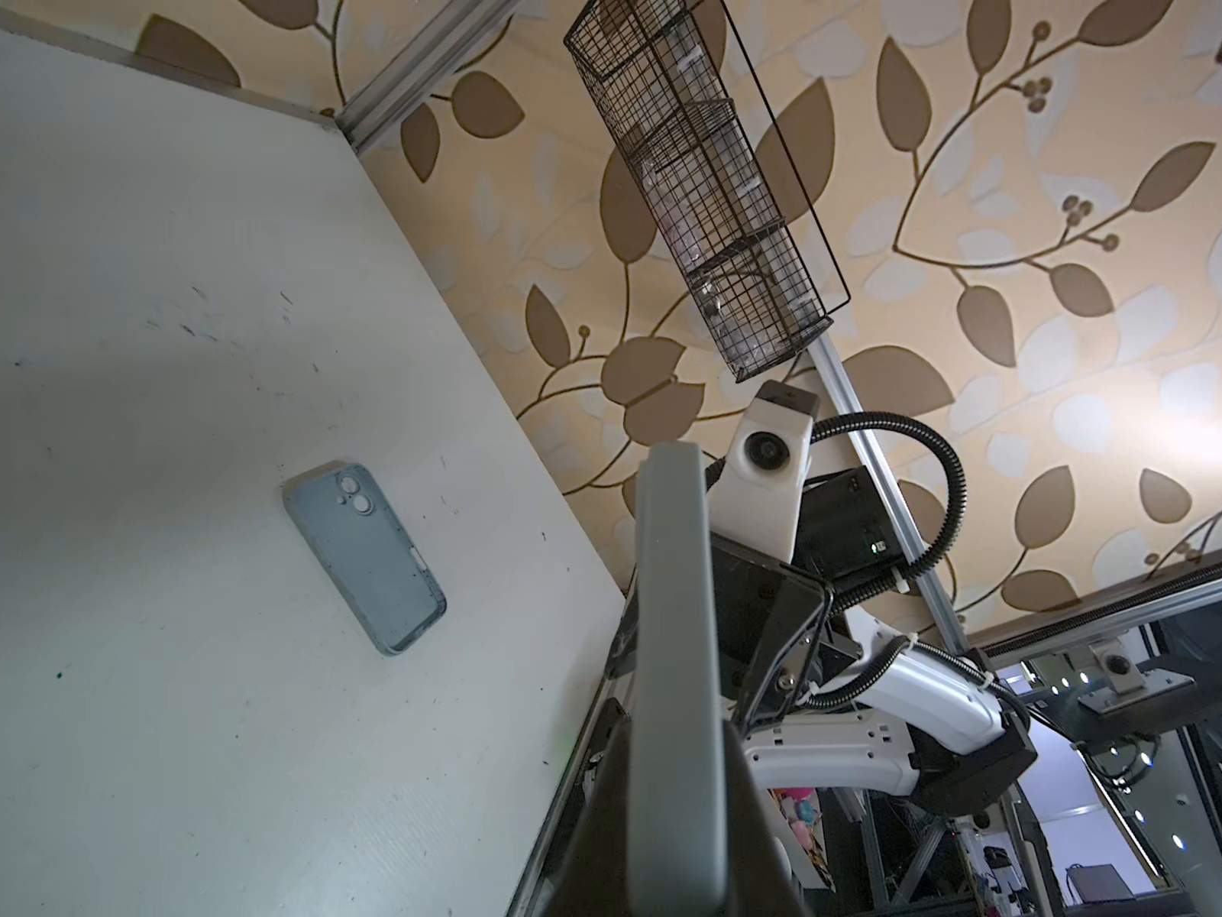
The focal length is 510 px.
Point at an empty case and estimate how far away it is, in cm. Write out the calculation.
Position in the image: (365, 555)
Opposite edges: (313, 469), (420, 637)
Apparent span = √((420 − 313)² + (637 − 469)²) = 199 px
Real span ≈ 15.7 cm
Distance = focal length × real span / apparent span = 510 × 15.7 / 199 = 40.2 cm
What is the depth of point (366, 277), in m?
0.57
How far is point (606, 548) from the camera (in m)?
0.82
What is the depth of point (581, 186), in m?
0.67
